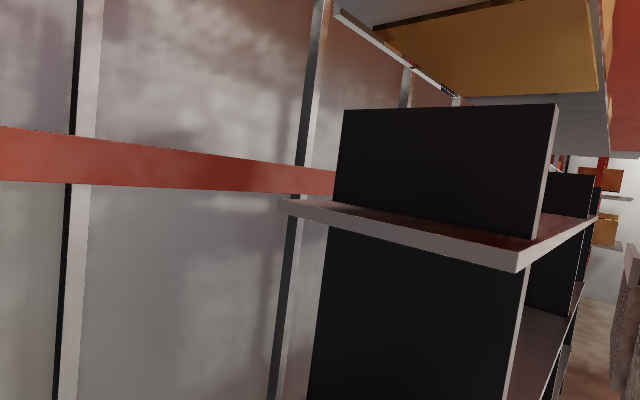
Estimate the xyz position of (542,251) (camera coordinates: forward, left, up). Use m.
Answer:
(0.605, -0.398, -0.092)

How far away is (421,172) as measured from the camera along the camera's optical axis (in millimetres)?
719

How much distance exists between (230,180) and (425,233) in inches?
21.68

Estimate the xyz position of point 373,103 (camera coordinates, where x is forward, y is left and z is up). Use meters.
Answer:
(1.603, -0.254, 0.458)

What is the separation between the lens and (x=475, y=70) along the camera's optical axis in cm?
108.4

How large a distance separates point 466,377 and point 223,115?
0.910 meters

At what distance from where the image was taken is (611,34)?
4.911 feet

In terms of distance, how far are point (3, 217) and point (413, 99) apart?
1.775 m

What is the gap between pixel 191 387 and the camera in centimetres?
108.6

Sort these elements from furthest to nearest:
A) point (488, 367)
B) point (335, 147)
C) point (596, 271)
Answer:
point (596, 271)
point (335, 147)
point (488, 367)

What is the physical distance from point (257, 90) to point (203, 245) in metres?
0.525

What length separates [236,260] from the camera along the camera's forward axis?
45.01 inches

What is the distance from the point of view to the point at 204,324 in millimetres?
1087

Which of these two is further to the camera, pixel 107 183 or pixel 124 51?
pixel 124 51

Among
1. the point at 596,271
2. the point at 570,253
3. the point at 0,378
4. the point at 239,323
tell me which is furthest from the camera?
the point at 596,271

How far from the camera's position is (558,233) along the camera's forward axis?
2.550 feet

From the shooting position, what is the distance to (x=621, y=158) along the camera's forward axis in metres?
5.636

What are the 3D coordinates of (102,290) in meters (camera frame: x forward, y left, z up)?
(0.848, 0.545, -0.227)

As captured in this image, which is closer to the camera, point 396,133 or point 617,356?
point 396,133

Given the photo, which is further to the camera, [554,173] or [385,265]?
[554,173]

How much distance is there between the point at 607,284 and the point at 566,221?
6306 millimetres

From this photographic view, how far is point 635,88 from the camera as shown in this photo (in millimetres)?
2256

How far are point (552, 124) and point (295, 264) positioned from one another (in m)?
0.877
